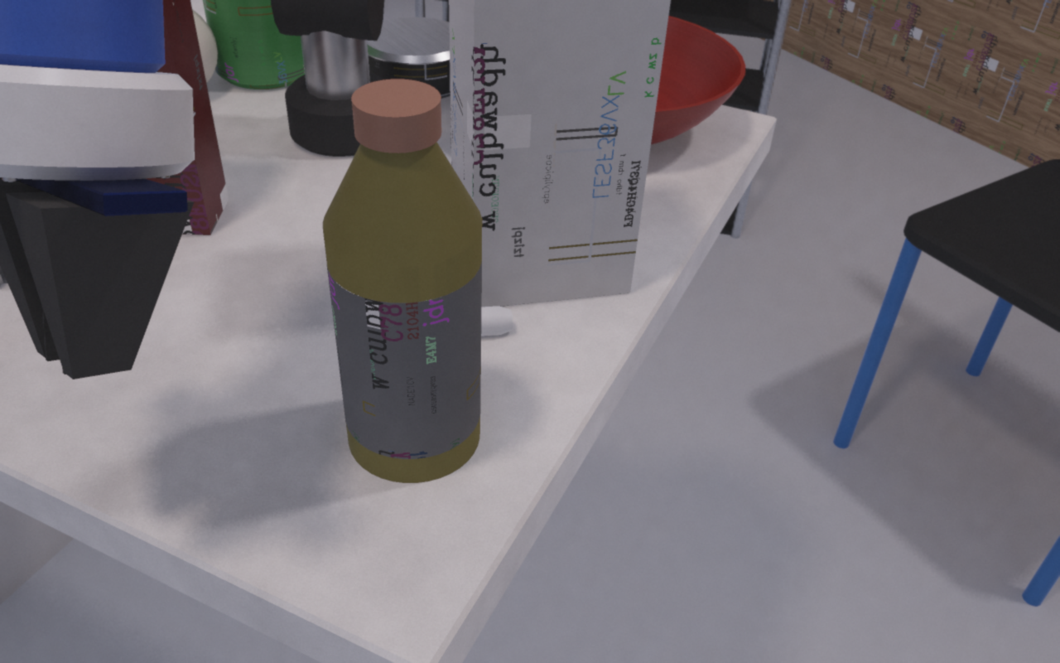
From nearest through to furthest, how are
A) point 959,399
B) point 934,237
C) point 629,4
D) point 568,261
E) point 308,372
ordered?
point 629,4, point 308,372, point 568,261, point 934,237, point 959,399

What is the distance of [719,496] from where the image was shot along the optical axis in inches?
59.64

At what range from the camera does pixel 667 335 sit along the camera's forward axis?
184.3 cm

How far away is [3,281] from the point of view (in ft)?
1.578

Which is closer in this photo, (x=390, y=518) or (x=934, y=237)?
(x=390, y=518)

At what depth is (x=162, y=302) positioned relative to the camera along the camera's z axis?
47.5 cm

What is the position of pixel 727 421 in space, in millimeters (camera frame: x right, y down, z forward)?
(360, 164, 1655)

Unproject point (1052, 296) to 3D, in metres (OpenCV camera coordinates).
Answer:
(0.693, -0.047, 1.204)

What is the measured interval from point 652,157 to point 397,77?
0.196 metres

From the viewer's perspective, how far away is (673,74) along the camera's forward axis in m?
0.685

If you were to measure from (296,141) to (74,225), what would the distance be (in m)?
0.372

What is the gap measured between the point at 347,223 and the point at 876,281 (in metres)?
1.901

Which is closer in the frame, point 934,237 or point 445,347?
point 445,347

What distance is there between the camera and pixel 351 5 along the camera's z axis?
545 mm

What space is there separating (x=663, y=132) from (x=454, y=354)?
11.62 inches

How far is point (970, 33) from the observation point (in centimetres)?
249.8

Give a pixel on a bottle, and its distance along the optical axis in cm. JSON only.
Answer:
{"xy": [406, 290], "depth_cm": 32.2}

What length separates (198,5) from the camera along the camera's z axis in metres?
0.809
